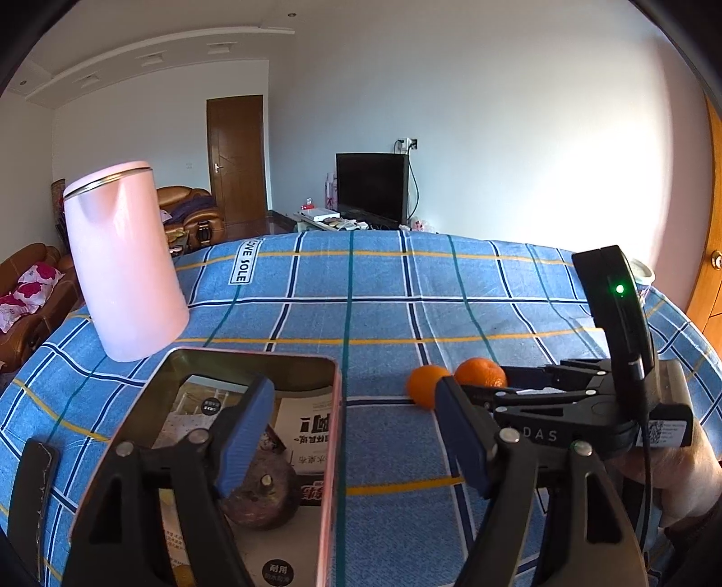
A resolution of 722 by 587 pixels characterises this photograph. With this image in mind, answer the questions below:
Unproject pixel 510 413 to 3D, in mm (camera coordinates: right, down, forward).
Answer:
(84, 56, 122)

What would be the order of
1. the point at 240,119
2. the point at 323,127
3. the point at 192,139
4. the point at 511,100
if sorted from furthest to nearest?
the point at 240,119
the point at 192,139
the point at 323,127
the point at 511,100

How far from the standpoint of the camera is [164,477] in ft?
0.183

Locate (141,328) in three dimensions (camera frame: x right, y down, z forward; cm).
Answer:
(-23.8, 2.1, 24.4)

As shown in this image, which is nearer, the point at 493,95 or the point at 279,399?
the point at 279,399

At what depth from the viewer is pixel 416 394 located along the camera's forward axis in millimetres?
204

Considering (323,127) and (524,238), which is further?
(323,127)

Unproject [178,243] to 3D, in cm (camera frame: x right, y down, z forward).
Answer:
(-145.6, -55.1, 193.2)

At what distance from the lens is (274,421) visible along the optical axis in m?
0.198

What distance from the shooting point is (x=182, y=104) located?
2.535m

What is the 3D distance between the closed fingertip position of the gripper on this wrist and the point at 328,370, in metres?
0.077

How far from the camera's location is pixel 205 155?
3.146 m

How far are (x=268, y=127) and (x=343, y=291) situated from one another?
436.5 cm

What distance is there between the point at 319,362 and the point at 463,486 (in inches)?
5.45

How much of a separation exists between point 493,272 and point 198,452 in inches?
16.59

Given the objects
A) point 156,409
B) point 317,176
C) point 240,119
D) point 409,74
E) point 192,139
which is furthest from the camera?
point 240,119

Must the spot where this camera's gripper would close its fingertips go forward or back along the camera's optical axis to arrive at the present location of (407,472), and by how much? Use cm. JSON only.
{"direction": "forward", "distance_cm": 3.1}

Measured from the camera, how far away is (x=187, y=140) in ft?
9.423

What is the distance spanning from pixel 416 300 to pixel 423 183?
4.824 feet

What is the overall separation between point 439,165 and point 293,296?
1456mm

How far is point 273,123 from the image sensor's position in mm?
3228

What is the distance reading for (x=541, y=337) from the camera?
28.4 centimetres

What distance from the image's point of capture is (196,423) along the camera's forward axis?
187mm

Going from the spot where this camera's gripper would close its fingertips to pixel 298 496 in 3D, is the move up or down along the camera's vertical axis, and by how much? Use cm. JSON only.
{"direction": "down", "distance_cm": 7.1}

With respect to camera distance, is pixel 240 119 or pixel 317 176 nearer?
pixel 317 176

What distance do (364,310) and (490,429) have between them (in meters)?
0.265

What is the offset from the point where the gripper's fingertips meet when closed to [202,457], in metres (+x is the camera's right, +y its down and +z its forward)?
(-0.042, 0.007, -0.069)
